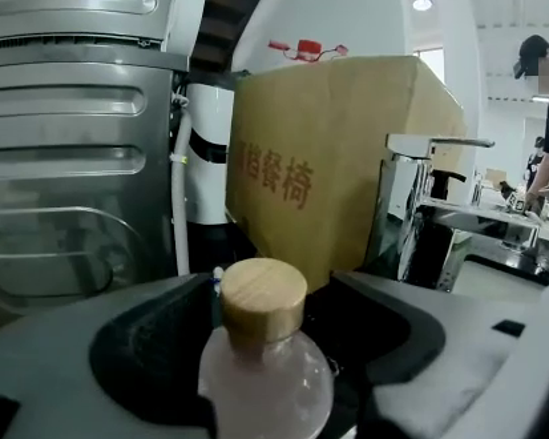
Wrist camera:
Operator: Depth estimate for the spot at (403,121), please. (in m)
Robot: About 0.208 m.
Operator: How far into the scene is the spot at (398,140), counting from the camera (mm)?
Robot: It's roughly 162 mm from the lens.
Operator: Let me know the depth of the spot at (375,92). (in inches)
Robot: It's about 8.7 in away.
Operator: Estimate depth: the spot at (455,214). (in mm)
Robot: I'd say 140 mm.
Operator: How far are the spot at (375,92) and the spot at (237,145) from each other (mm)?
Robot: 429 mm or so.
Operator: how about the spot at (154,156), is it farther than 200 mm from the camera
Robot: Yes.
